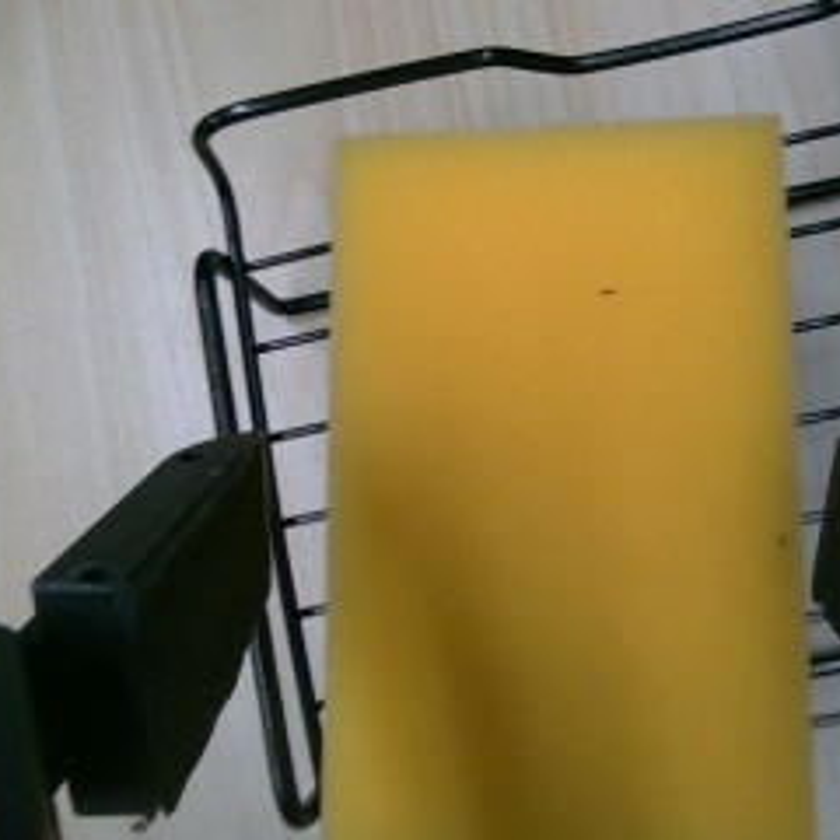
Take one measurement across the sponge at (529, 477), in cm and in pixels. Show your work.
Real span ≈ 6.3 cm
Edge pixels: (330, 477), (792, 477)
Span in the image = 792 - 330 = 462 px
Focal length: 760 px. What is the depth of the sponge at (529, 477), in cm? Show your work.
Depth = focal length * real span / span in the image = 760 * 6.3 / 462 = 10.4 cm
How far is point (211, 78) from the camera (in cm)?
19.6
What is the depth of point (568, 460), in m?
0.107
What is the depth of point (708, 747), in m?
0.100
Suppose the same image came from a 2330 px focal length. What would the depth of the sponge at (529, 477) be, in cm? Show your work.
Depth = focal length * real span / span in the image = 2330 * 6.3 / 462 = 31.8 cm
